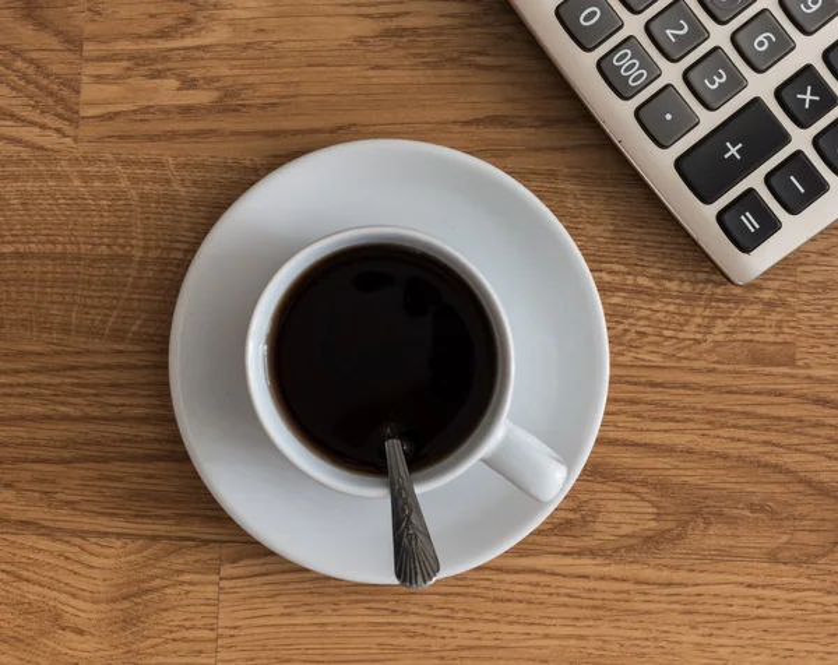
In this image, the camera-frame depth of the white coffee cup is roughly 38 cm.
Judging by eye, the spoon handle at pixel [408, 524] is 37 cm from the camera.
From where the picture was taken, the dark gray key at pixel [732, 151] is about 40 cm away.
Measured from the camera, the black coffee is 41 cm away.
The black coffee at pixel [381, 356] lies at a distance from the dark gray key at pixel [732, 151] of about 12 cm.
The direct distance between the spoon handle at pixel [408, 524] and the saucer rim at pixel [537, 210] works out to 10 cm.
